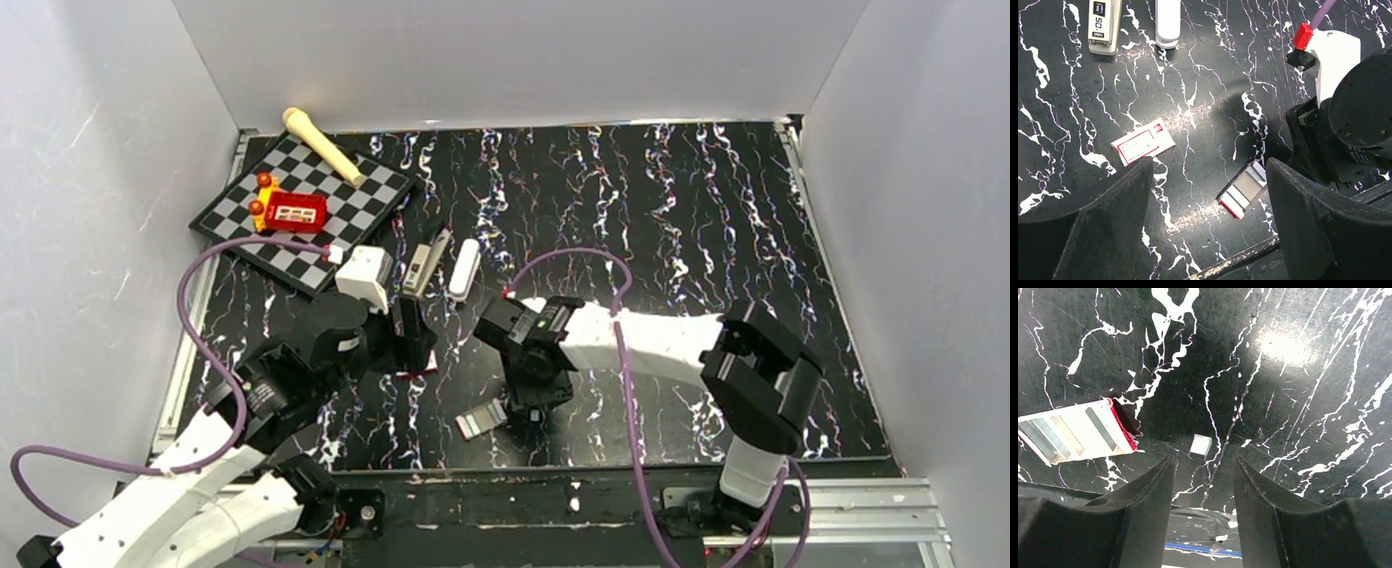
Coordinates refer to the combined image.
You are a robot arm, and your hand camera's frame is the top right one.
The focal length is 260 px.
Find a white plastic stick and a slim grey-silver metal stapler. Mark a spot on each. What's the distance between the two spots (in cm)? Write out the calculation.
White plastic stick: pixel (1168, 9), depth ≈ 31.4 cm
Slim grey-silver metal stapler: pixel (1105, 12), depth ≈ 29.5 cm
Gap across the image ≈ 7.0 cm
Depth gap = 31.4 - 29.5 = 1.9 cm
Distance = √(gap across the image² + depth gap²) = √(7.0² + 1.9²) = 7.3 cm
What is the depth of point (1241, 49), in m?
0.380
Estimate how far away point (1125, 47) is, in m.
0.337
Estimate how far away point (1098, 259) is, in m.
0.086
